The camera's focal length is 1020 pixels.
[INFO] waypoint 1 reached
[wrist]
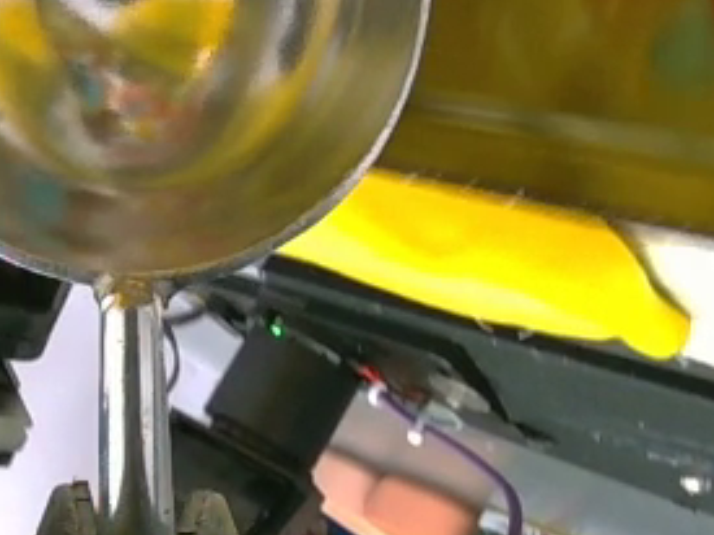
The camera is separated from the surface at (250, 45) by 4.5 inches.
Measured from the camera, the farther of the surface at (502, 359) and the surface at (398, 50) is the surface at (502, 359).
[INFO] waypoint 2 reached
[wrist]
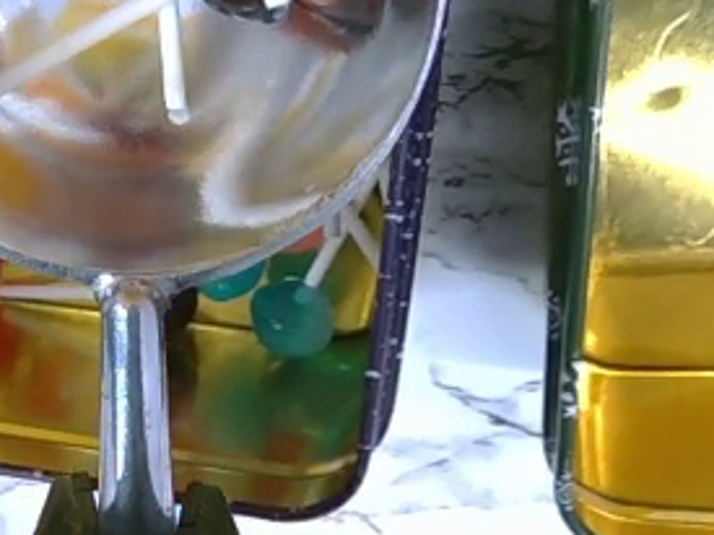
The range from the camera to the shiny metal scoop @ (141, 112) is 4.4 inches.
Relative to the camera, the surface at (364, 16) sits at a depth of 4.4 inches.
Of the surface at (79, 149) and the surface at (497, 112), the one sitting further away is the surface at (497, 112).
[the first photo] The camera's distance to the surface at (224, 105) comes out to 4.5 inches.
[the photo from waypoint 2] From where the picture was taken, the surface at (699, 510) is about 5.6 inches away.
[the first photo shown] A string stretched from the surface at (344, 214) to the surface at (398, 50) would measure 5.8 inches.
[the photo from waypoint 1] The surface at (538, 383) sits 16.5 inches from the camera.
